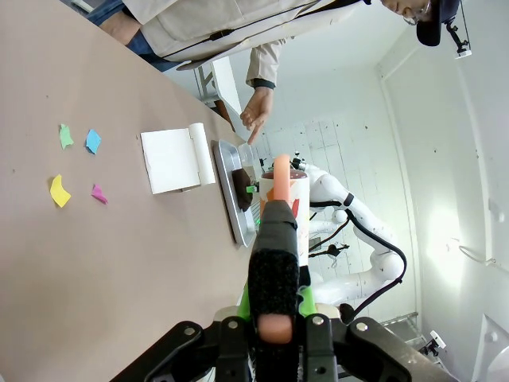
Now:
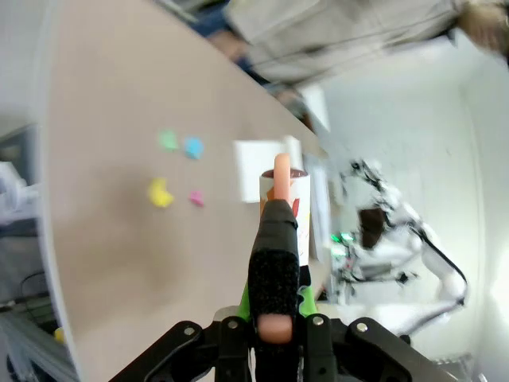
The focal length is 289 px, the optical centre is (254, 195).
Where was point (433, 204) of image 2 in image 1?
[355, 178]
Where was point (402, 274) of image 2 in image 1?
[333, 247]
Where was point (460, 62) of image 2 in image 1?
[374, 39]
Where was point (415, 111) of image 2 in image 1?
[329, 90]
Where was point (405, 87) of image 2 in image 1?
[318, 68]
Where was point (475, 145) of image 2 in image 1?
[392, 117]
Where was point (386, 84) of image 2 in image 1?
[298, 66]
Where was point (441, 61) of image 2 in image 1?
[353, 40]
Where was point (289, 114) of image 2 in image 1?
[197, 101]
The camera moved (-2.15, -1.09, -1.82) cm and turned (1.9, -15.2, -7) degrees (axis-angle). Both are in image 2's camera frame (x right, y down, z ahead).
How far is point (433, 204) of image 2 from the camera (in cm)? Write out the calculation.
In image 1: (355, 178)
Lens distortion: too large to triangulate
Depth by eye ≈ 327.6 cm
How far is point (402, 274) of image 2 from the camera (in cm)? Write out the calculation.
In image 1: (333, 247)
Lens distortion: too large to triangulate
Depth by eye ≈ 238.5 cm
